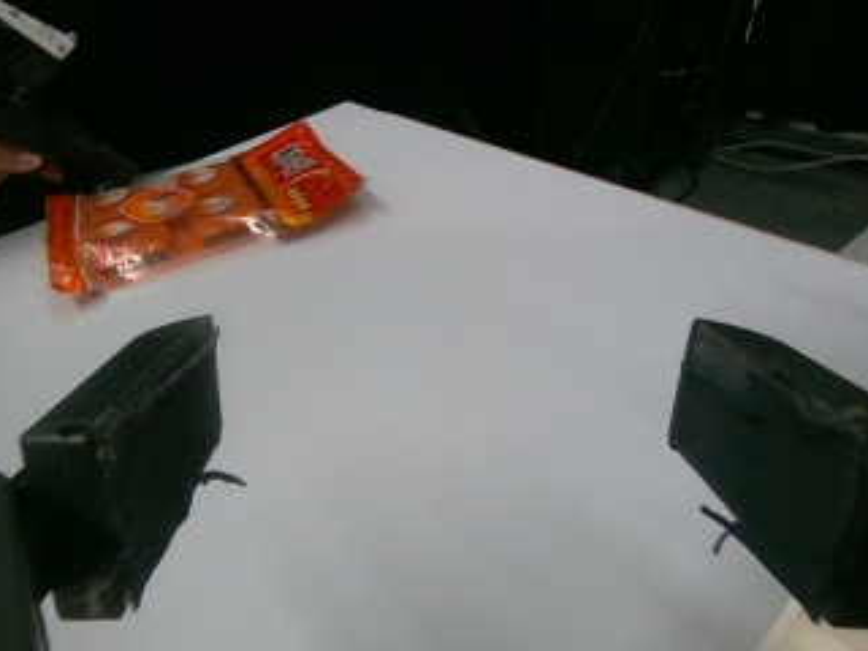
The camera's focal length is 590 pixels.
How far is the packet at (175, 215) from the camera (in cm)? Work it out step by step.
True span: about 25.4 cm
Opposite edges: (47, 254), (345, 164)
Apparent span = sqrt((345 - 47)^2 + (254 - 164)^2) = 311 px
Depth = focal length * true span / apparent span = 590 * 25.4 / 311 = 48.2 cm
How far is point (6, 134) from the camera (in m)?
0.46
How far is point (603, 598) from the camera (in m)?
0.23
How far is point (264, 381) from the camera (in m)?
0.35
